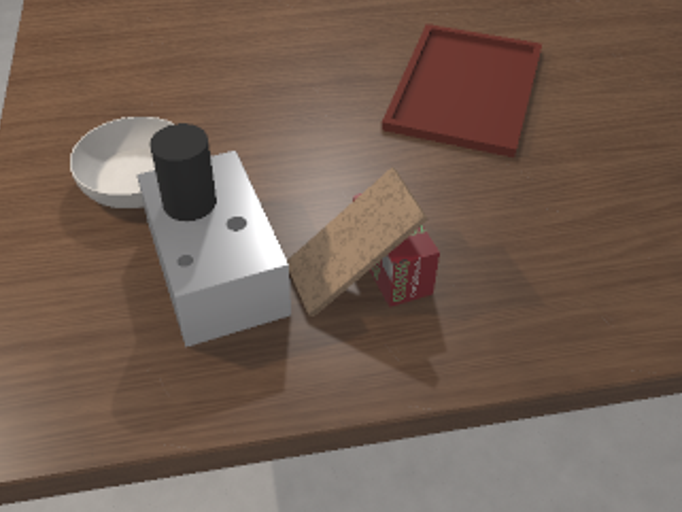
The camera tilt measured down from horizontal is 48°.
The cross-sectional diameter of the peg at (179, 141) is 4 cm.
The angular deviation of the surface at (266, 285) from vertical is 0°.
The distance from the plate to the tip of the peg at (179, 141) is 6 cm.
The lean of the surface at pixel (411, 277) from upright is 0°.
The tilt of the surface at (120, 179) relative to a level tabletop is 0°.
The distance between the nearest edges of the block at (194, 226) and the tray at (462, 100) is 17 cm.
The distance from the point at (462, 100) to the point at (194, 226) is 35 cm.
